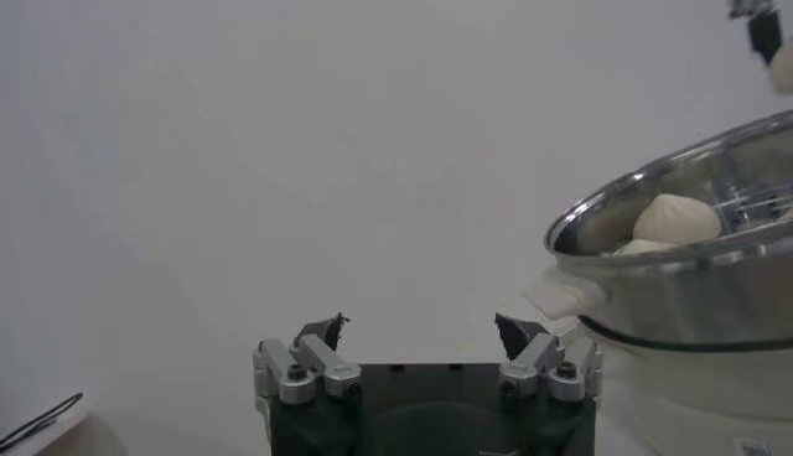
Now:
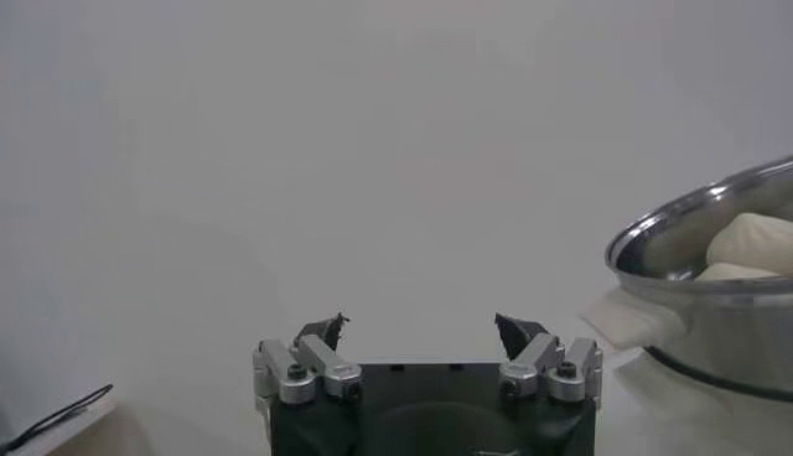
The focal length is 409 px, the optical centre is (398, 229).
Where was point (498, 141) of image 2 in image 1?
[450, 137]
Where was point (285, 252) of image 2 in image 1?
[251, 251]
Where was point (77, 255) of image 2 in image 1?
[35, 267]
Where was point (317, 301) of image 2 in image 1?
[286, 297]
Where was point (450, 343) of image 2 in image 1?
[415, 329]
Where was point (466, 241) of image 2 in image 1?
[425, 231]
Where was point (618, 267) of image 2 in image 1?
[556, 248]
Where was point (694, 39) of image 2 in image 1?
[622, 37]
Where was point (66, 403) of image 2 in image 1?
[32, 415]
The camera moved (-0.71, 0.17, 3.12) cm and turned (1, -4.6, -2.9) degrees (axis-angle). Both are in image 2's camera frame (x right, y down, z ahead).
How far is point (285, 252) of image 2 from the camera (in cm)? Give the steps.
Same point in image 1: (251, 251)
Lens distortion: small
Corrected for the turn = (251, 251) rotated by (-1, 4.6, 2.9) degrees = (286, 251)
Disparity in x = 286 - 285 = 1 px, too small to triangulate
Depth: about 60.4 cm
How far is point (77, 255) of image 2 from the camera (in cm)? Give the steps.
Same point in image 1: (35, 267)
Lens distortion: small
Corrected for the turn = (35, 267) rotated by (-1, 4.6, 2.9) degrees = (88, 255)
Disparity in x = 88 - 77 = 11 px
Pixels from centre = 88 - 398 = -310 px
Depth = (focal length * move right - pixels from centre * move ahead) / disparity = (409 * (-0.71) - (-310) * 3.12) / 11 = (-290.39 - (-967.2)) / 11 = 676.81 / 11 = 61.5 cm
